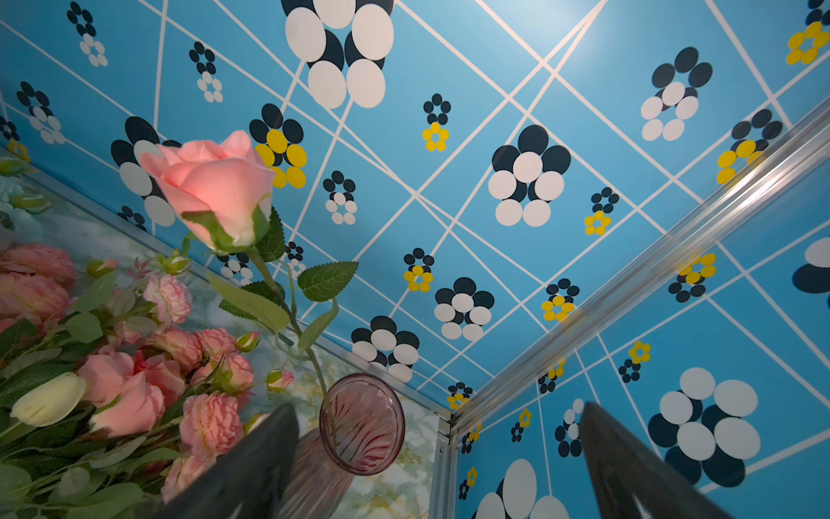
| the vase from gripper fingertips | 9.8 inches |
